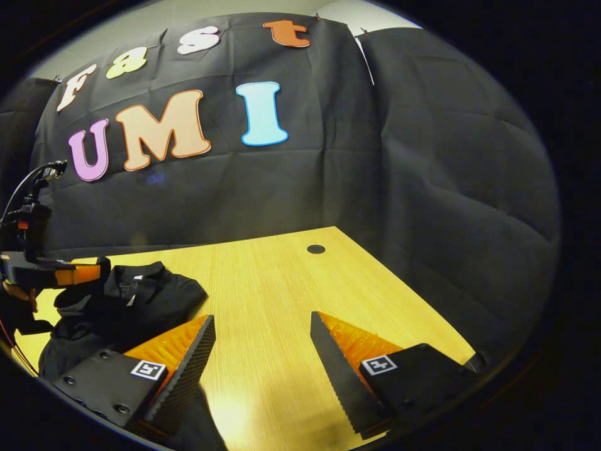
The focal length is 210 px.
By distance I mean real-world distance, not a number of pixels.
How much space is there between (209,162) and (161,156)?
19.7 cm

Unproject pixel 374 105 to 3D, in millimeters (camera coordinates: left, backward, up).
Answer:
(-347, -711, 581)

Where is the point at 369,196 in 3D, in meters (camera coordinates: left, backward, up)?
(-0.296, -0.847, 0.142)

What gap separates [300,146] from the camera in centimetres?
70.8

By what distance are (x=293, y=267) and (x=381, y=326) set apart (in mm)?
280

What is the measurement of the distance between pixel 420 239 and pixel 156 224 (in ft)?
3.58

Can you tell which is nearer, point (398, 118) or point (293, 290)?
point (293, 290)

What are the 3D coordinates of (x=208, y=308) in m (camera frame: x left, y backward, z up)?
(0.183, -0.361, -0.192)

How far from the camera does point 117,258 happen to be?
534mm

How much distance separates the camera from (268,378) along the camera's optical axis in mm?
212

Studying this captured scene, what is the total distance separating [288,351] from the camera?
0.27m

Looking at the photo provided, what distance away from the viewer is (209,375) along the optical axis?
205 millimetres

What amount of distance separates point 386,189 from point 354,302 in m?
0.64

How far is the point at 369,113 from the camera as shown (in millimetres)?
719

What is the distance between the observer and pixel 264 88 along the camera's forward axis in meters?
0.60

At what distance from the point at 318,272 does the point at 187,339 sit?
0.42 m

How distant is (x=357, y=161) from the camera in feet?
2.55

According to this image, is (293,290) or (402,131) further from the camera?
(402,131)

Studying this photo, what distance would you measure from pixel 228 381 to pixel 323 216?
0.71 m

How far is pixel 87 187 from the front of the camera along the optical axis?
0.52 metres

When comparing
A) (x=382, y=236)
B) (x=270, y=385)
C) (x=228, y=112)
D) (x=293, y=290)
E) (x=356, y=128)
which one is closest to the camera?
(x=270, y=385)

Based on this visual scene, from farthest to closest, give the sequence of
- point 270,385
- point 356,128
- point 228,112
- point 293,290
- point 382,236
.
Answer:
point 382,236 → point 356,128 → point 228,112 → point 293,290 → point 270,385
